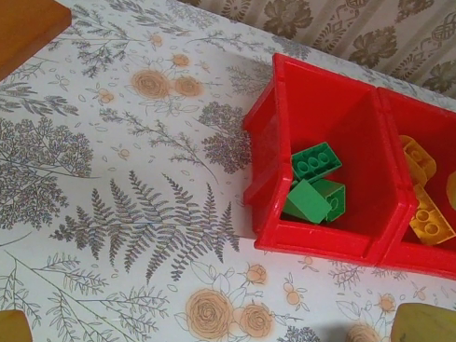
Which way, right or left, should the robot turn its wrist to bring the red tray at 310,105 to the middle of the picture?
Right.
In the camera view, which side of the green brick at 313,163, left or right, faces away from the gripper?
Right.
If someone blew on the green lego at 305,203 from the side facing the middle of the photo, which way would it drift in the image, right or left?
Right.
